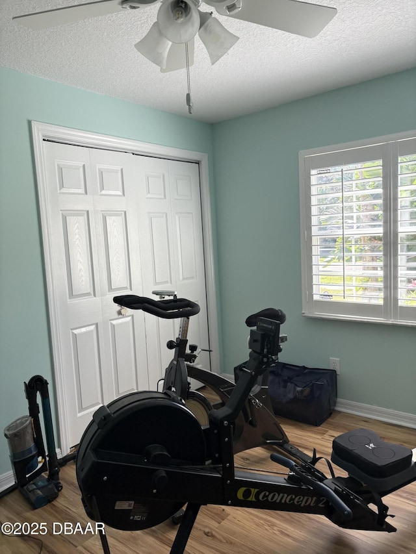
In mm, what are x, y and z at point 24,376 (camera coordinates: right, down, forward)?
(-1140, 617, 2598)

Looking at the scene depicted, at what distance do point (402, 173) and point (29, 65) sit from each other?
2.48 m

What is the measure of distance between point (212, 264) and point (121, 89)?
1.73 m

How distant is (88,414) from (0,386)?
71cm

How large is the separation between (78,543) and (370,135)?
310cm

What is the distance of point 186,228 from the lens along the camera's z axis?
3.79 metres

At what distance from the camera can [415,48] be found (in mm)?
2486

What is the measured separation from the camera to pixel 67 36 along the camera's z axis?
82.8 inches

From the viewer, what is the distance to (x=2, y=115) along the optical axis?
2.46 meters

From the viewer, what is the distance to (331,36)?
7.50 feet

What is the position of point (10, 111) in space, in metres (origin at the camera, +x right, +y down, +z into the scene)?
(-1.18, -0.99, 2.50)

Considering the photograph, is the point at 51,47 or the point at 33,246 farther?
the point at 33,246

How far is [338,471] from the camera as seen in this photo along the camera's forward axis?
2.49 m

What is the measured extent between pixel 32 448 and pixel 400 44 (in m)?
3.14

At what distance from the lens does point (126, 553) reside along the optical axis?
195 cm

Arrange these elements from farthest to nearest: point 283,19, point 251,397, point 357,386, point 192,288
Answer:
1. point 192,288
2. point 357,386
3. point 251,397
4. point 283,19

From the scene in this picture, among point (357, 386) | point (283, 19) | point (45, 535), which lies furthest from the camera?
point (357, 386)

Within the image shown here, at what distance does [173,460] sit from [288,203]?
249cm

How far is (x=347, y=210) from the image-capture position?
3.14 meters

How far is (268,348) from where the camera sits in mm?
1561

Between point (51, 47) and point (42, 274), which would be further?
point (42, 274)

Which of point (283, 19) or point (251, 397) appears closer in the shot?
point (283, 19)

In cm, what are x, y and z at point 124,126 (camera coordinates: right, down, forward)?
(-63, -114, 317)
